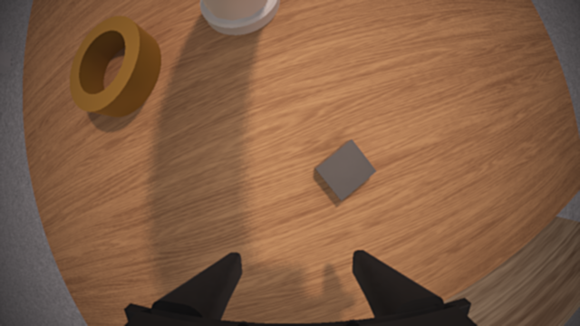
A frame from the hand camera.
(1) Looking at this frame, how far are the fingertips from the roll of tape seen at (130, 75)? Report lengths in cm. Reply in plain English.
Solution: The Euclidean distance from the gripper fingertips to the roll of tape seen at (130, 75) is 22.6 cm.
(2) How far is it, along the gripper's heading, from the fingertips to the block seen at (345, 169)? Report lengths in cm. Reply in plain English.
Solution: Measured along the approach axis, the fingertips are short of the block seen at (345, 169) by 8.6 cm.
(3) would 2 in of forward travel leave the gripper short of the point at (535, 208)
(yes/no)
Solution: Yes.
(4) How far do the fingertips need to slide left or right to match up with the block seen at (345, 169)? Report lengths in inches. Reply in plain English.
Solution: The left-right offset of the block seen at (345, 169) with respect to the end effector is 1.7 in to the right.
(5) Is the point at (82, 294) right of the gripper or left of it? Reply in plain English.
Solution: Horizontally, the point at (82, 294) is offset from the gripper to the left.
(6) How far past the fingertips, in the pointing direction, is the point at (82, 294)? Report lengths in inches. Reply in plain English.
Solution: The approach depth from the fingertips to the point at (82, 294) is about 4.4 in.
